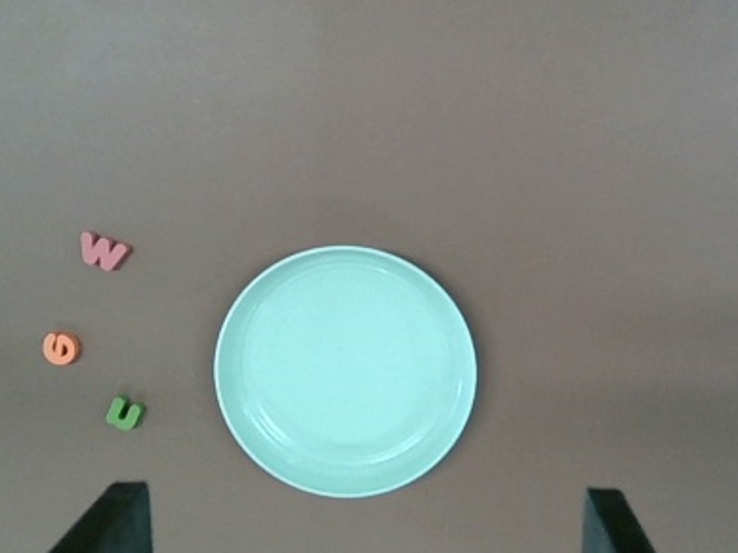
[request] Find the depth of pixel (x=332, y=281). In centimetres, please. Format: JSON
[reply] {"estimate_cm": 57.2}
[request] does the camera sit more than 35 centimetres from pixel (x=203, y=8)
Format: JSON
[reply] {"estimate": true}
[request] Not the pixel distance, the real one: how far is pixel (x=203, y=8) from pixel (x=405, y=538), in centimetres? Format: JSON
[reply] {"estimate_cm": 44.6}
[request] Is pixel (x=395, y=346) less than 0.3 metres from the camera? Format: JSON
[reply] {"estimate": false}
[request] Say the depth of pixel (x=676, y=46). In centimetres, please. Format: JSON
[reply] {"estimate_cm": 52.2}
